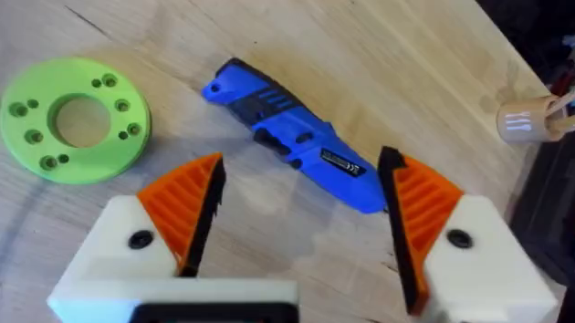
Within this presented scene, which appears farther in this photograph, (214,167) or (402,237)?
(214,167)

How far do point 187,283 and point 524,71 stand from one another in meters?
0.581

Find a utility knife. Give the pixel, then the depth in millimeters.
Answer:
(293, 135), 287 millimeters

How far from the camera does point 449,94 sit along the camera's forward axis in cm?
42.4

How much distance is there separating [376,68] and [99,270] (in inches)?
13.53

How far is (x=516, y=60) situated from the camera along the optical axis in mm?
489

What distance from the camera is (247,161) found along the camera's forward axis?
0.308 metres

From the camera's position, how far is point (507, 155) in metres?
0.468

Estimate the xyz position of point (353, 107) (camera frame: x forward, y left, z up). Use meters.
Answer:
(0.360, -0.072, 0.059)

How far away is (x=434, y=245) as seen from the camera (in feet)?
0.368

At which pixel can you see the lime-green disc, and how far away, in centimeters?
(75, 117), 24.8 centimeters

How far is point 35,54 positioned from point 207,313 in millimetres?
252

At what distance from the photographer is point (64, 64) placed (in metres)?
0.235

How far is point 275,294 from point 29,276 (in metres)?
0.233

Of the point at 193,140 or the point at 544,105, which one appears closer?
the point at 193,140

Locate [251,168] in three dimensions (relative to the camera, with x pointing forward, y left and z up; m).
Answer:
(0.309, 0.033, -0.006)

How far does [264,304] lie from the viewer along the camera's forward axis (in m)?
0.092

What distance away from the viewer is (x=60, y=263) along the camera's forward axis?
24.6cm

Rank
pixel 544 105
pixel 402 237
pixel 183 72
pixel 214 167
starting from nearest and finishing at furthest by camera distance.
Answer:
pixel 402 237, pixel 214 167, pixel 183 72, pixel 544 105
